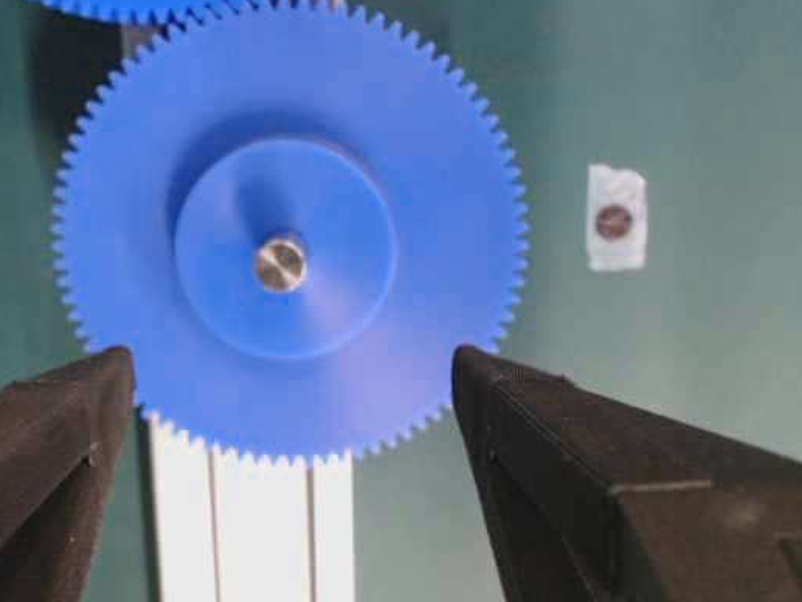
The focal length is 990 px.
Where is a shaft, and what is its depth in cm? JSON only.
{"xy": [281, 262], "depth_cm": 23.1}
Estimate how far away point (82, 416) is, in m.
0.14
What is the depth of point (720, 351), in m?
0.31
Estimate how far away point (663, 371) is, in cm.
31.4
